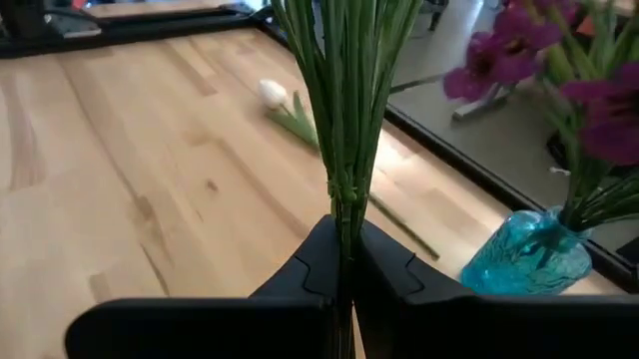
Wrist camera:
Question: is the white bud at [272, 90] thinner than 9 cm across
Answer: Yes

